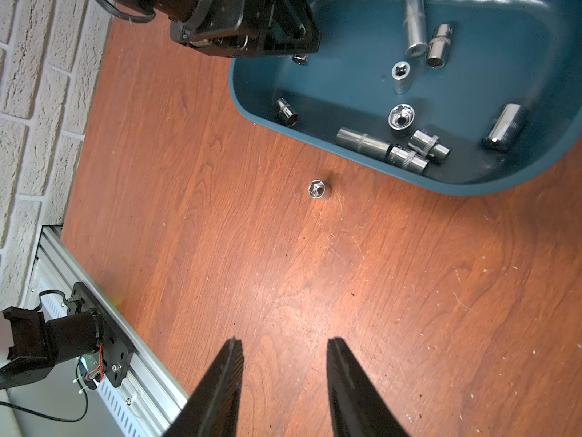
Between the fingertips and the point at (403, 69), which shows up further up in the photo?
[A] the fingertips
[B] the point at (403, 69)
B

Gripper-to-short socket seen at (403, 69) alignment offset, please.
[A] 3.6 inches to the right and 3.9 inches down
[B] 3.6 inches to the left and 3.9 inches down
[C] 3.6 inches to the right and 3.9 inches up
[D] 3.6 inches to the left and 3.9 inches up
C

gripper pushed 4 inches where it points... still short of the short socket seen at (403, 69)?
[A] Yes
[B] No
A

